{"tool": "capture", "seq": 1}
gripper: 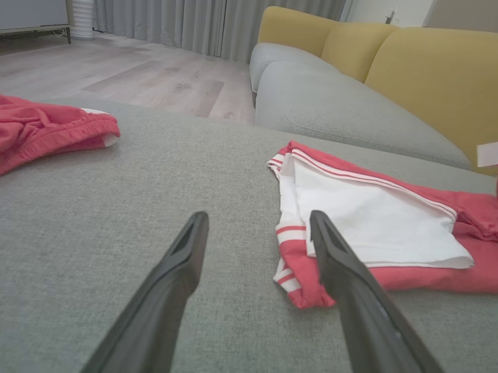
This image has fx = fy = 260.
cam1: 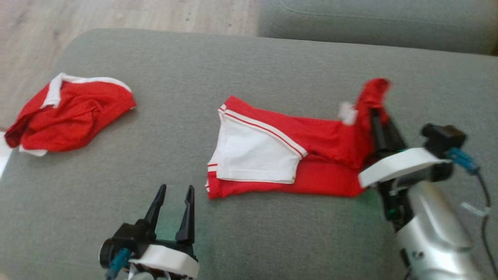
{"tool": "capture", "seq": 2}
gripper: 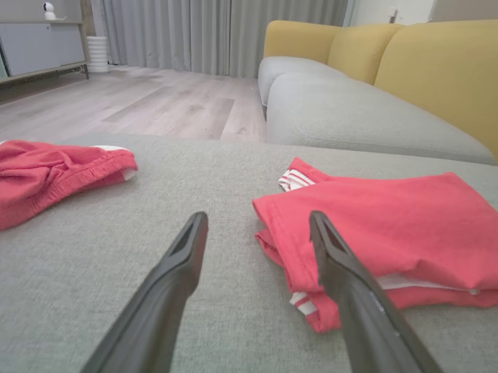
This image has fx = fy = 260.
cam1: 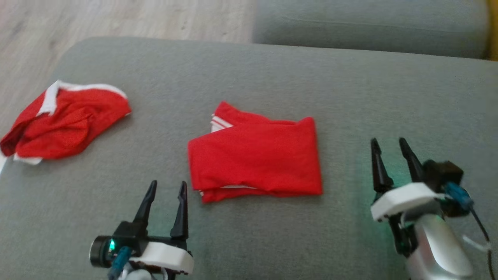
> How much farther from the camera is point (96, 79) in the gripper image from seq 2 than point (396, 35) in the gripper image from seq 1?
1.236 meters.
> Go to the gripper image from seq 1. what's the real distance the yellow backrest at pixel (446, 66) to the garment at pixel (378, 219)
Approximately 1.013 meters.
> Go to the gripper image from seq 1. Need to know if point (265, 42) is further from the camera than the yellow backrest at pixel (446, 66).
Yep.
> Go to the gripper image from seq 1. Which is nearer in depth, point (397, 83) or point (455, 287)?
Point (455, 287).
